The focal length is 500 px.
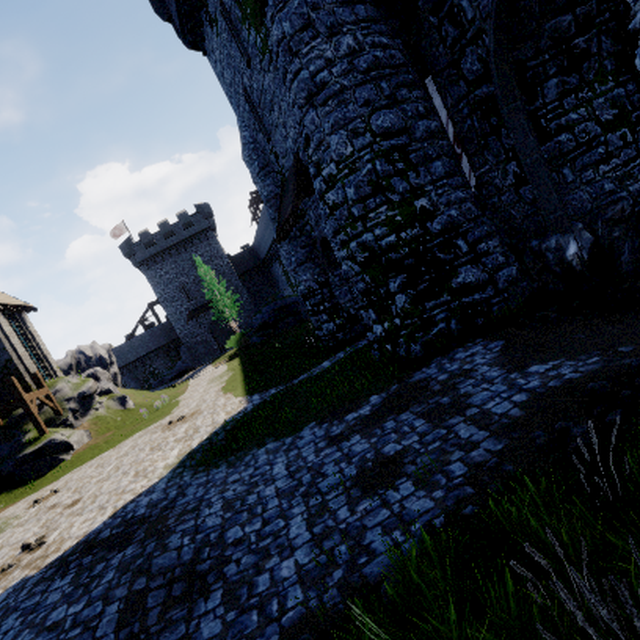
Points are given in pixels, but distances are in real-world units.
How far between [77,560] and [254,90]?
49.3 ft

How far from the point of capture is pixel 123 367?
2513 inches

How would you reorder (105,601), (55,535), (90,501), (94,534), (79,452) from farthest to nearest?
(79,452) > (90,501) > (55,535) > (94,534) > (105,601)

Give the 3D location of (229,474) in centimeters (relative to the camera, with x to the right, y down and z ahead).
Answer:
(-196, 338, 1054)

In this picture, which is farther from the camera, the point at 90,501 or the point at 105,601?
the point at 90,501

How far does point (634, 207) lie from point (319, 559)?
36.5 feet

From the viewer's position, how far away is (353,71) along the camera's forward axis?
12507 millimetres

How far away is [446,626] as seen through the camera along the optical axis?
11.3 ft

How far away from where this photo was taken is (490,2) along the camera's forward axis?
35.6ft

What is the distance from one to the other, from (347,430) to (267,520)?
9.31 ft

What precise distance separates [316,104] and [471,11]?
12.6ft

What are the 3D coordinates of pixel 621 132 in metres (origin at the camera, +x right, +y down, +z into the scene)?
(6.89, -4.20, 12.08)

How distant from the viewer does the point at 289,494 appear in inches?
314

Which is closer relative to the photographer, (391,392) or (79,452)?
(391,392)

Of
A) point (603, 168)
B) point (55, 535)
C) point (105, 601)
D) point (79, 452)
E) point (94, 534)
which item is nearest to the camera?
point (105, 601)

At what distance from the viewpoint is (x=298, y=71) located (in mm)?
12889

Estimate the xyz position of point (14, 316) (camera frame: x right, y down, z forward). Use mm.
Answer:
(-19941, -114, 32600)

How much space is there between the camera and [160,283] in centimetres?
6171

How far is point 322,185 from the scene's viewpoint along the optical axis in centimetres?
1329

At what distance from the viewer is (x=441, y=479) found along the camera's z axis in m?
6.12

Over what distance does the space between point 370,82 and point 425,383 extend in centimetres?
739

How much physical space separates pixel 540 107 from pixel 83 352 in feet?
115

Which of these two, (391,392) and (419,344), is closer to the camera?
(391,392)
